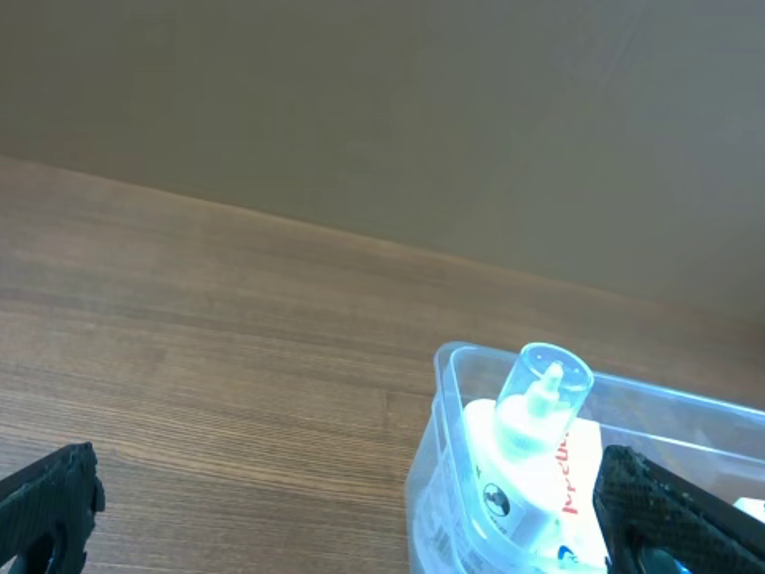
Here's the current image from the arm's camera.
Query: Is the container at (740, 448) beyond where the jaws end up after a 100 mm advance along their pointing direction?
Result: yes
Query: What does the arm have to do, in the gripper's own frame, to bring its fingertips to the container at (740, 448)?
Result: right: 23.4 cm, down: 15.0 cm, forward: 16.3 cm
